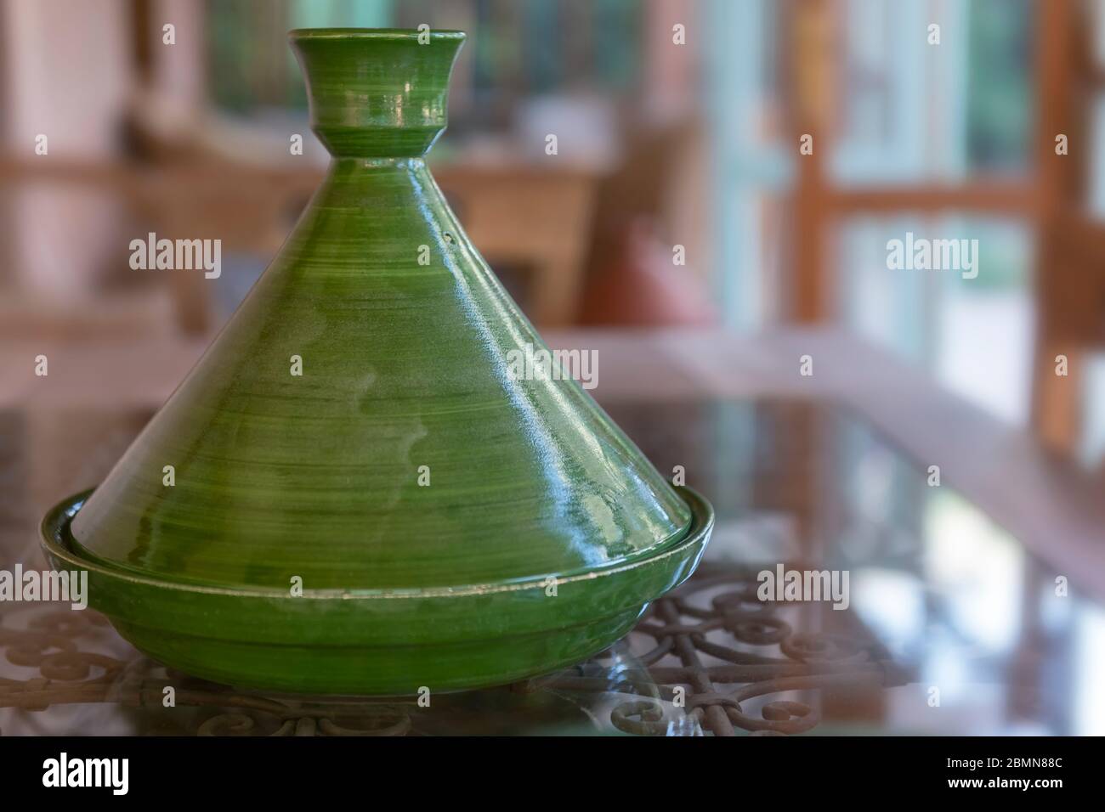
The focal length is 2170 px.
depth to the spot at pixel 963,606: 116.3cm
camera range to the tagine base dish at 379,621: 88.2cm
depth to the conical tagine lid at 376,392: 92.5cm
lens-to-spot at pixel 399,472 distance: 90.9cm
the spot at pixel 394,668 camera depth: 91.0cm
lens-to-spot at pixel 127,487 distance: 96.3cm
